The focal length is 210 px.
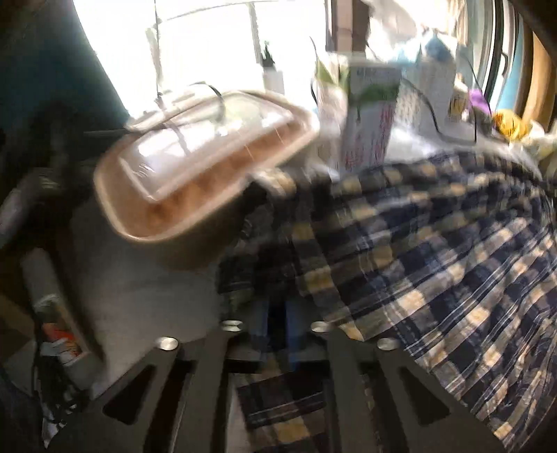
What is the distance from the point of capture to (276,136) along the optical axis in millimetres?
132

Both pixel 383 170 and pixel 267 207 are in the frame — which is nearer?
pixel 267 207

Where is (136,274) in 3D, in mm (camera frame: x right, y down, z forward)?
(-108, 34, 139)

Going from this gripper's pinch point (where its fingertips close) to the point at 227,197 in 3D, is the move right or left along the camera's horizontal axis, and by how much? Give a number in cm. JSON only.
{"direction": "left", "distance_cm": 2.4}

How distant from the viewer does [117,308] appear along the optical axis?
0.401ft

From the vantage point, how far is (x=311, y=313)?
89 mm

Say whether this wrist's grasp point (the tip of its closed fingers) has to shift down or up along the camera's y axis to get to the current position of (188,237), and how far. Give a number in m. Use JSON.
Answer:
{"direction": "up", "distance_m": 0.032}

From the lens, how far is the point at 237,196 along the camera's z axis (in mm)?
106

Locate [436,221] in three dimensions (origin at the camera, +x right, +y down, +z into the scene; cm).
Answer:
(13.3, -0.8, 14.0)

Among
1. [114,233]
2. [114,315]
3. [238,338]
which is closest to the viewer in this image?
[238,338]

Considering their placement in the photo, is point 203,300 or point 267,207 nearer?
point 267,207

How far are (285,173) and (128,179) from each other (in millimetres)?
96

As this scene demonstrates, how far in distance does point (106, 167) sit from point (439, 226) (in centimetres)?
26.1

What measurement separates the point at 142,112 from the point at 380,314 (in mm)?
267

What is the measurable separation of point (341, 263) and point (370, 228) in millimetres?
34

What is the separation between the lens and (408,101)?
19.3 centimetres

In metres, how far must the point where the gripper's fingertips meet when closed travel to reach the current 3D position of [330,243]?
0.045

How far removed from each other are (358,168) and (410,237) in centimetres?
7.7

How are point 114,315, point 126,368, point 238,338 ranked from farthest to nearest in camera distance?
point 114,315
point 126,368
point 238,338

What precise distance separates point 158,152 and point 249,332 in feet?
0.402

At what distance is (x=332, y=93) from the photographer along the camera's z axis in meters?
0.128

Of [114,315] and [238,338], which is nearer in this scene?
[238,338]

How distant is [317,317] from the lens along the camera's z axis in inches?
3.40

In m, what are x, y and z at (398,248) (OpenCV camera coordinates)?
(0.085, 0.012, 0.130)

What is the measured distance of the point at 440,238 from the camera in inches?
5.16

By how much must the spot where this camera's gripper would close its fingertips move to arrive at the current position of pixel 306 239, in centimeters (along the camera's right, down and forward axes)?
(2.0, -2.9, 0.4)

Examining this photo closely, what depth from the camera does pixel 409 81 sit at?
0.167 metres
